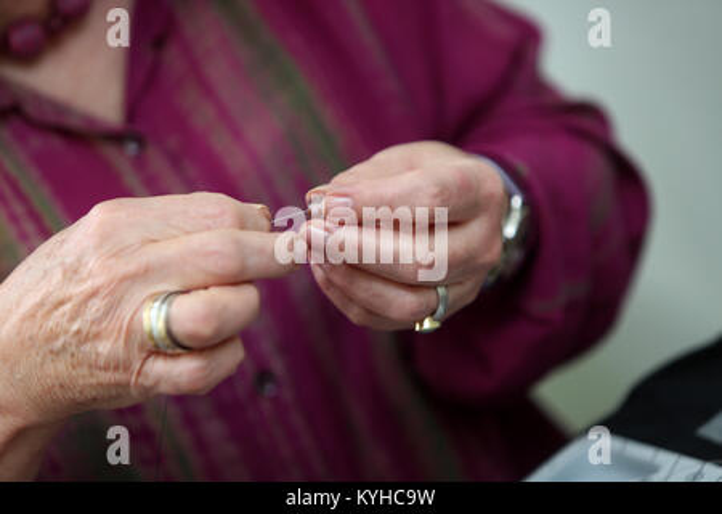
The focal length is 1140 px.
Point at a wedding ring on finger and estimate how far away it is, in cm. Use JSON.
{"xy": [161, 323], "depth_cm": 40.1}
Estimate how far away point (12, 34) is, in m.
0.496
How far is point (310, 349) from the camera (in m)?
0.577
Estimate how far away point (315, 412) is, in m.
0.578
